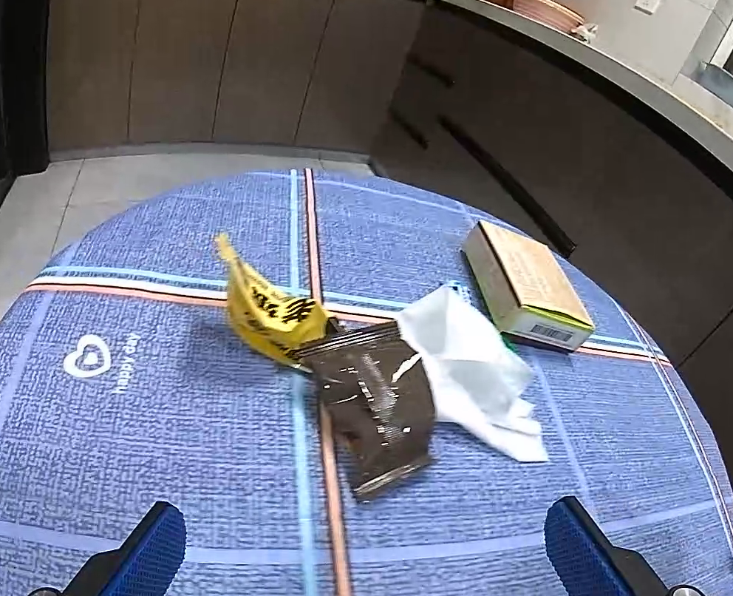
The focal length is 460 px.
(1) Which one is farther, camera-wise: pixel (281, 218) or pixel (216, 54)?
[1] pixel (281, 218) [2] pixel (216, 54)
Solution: 2
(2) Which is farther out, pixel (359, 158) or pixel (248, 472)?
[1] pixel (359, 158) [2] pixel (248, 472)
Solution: 1
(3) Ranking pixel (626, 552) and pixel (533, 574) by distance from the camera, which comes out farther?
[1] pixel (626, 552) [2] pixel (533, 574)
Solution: 2
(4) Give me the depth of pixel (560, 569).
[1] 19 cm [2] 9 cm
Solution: 2
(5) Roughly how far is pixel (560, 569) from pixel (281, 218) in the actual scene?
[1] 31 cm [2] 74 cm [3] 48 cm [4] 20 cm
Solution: 1
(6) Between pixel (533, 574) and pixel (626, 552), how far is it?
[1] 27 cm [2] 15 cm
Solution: 2
